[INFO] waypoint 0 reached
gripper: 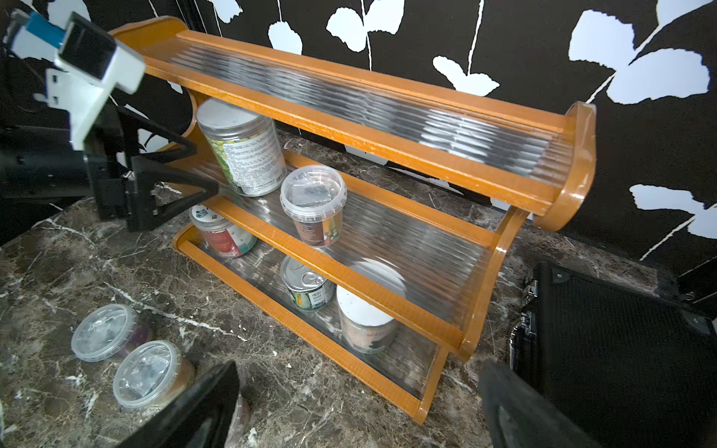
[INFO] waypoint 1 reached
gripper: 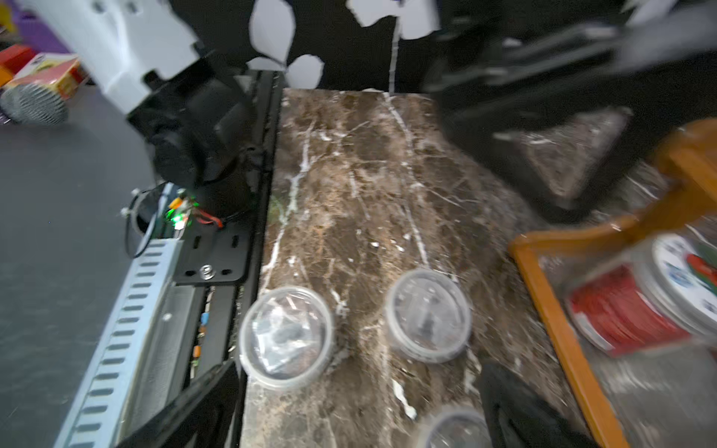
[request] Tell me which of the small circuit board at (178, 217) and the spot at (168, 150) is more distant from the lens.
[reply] the small circuit board at (178, 217)
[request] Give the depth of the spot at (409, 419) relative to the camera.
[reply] 0.217 m
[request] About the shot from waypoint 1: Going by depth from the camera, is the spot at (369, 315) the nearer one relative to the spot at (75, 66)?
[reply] yep
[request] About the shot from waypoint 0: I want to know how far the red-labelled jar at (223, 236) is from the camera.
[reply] 0.410 m
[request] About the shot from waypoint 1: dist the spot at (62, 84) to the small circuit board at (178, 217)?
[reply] 0.315 m
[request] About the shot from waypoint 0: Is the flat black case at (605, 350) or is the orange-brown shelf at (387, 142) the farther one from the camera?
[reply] the flat black case
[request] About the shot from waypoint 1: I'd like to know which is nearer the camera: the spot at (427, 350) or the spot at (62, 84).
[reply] the spot at (427, 350)
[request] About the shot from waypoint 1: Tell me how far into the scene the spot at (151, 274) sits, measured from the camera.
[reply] 0.260 m
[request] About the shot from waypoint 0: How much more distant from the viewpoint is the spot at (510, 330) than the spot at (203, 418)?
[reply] 0.311 m
